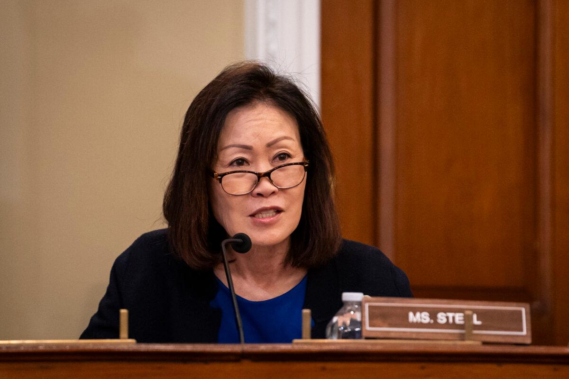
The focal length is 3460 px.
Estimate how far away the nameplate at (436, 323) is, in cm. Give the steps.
Edges: (362, 317), (531, 323)
True span across the view ~ 21.2 cm
Span in pixels = sqrt((531 - 362)**2 + (323 - 317)**2) = 169 px
Distance = focal length * true span / span in pixels = 3460 * 21.2 / 169 = 434.0 cm
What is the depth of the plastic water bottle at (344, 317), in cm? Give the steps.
Edges: (344, 292), (345, 339)
True span across the view ~ 6.1 cm
Span in pixels = sqrt((345 - 344)**2 + (339 - 292)**2) = 47 px
Distance = focal length * true span / span in pixels = 3460 * 6.1 / 47 = 449.1 cm
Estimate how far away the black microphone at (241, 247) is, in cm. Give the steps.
Edges: (240, 232), (240, 343)
True span across the view ~ 14.4 cm
Span in pixels = 343 - 232 = 111 px
Distance = focal length * true span / span in pixels = 3460 * 14.4 / 111 = 448.9 cm
